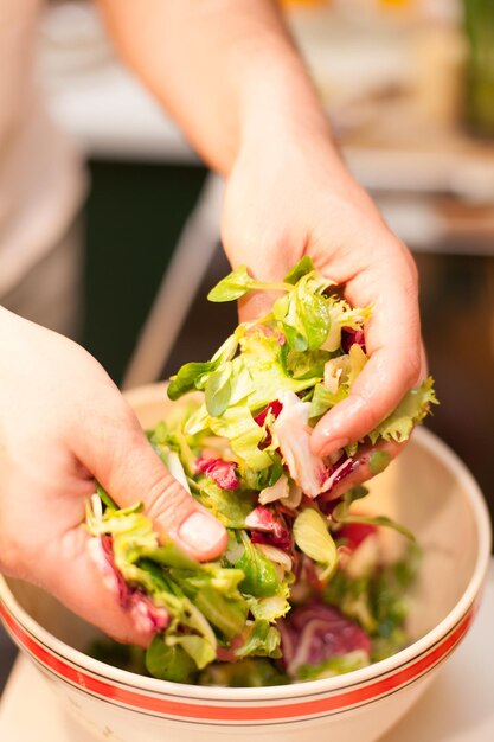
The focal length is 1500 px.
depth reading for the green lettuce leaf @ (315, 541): 0.700 meters
